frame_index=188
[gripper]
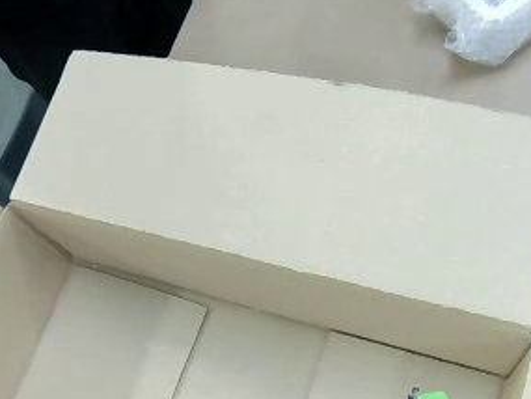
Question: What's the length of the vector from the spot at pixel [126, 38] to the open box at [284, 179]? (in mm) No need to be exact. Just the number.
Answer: 528

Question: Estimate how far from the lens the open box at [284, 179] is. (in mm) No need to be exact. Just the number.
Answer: 397

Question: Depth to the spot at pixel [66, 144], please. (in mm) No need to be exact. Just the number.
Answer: 444

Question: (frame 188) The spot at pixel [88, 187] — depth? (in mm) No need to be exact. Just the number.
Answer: 428

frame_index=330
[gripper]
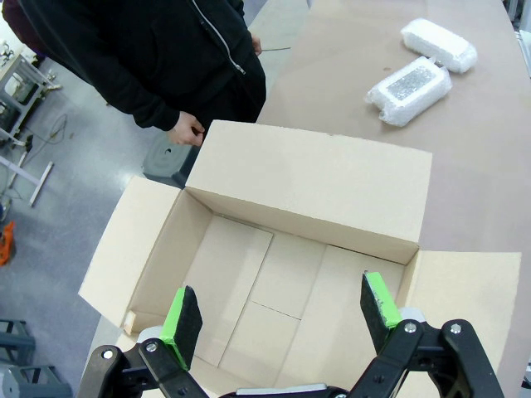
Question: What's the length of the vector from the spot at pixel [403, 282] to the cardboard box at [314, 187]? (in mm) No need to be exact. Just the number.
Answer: 179

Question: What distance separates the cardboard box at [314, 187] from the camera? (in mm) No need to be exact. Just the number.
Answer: 384

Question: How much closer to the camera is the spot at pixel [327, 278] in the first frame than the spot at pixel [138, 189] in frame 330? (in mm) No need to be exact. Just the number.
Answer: 108

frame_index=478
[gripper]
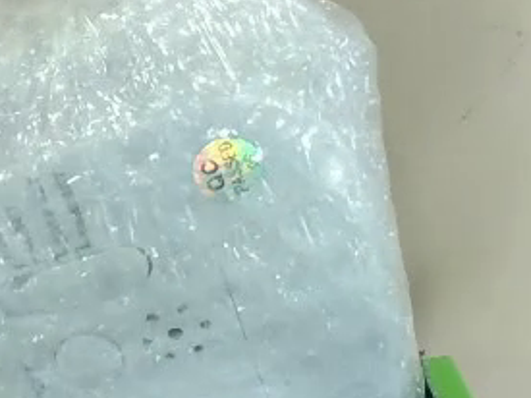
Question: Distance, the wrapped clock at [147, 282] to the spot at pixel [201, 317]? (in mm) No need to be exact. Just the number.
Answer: 10

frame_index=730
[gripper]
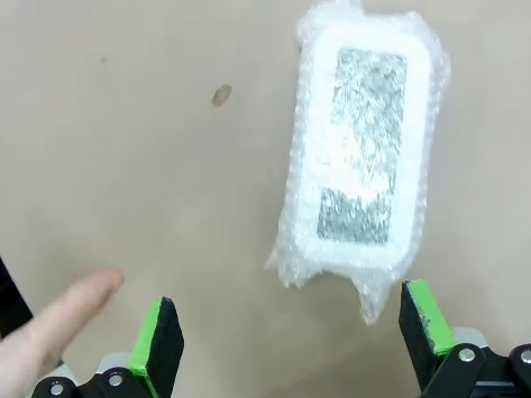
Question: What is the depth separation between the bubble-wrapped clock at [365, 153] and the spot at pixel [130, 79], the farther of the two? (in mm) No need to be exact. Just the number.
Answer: 60

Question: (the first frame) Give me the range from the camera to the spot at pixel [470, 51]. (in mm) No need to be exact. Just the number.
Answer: 510

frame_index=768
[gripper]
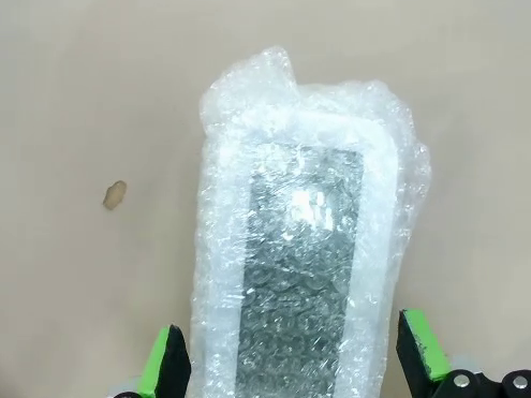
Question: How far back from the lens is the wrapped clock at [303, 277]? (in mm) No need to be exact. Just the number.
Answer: 142

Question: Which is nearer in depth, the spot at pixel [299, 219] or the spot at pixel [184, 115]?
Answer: spot at pixel [299, 219]

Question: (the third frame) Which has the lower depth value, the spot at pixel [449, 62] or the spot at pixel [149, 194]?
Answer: spot at pixel [149, 194]

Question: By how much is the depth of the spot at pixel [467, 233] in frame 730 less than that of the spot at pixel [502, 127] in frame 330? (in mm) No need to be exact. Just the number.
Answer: 165

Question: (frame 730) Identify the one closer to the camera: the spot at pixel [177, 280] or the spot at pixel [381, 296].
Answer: spot at pixel [381, 296]

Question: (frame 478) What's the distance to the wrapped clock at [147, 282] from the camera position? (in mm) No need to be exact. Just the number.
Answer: 98

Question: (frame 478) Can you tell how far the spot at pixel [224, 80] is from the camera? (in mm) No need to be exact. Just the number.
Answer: 90

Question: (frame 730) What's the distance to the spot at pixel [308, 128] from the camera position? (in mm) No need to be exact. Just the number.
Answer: 221

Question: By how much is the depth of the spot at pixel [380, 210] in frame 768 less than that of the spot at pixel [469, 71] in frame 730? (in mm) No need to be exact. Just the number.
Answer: 116

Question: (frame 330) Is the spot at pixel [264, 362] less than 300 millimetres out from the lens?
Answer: No

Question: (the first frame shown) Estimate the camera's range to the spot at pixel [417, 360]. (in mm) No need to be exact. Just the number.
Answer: 436

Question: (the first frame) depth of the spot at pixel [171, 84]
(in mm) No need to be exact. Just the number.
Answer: 439

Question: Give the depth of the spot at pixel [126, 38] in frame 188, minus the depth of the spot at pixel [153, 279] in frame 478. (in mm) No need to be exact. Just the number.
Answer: 750

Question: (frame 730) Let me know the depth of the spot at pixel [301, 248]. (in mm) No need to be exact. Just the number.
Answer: 227

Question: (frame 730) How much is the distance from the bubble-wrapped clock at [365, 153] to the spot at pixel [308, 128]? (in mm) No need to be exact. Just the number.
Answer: 35

